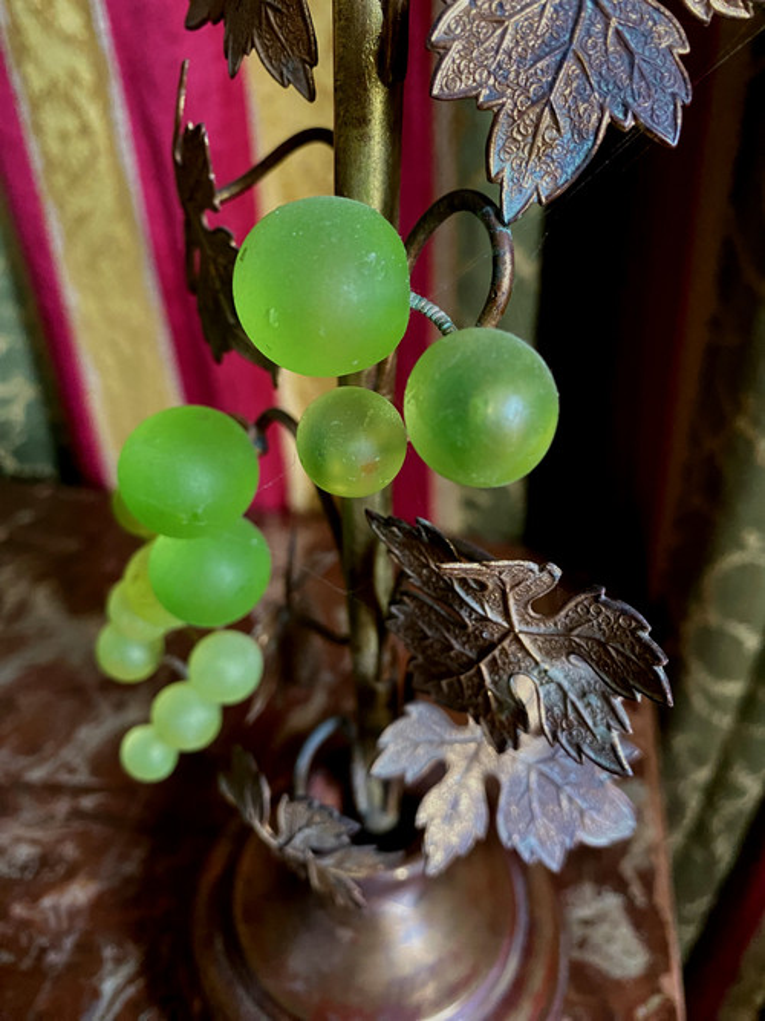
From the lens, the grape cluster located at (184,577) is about 0.197 m away.
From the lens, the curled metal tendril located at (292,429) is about 0.195 m away.
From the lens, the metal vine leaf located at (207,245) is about 0.202 m away.
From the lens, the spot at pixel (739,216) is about 0.251 m away.
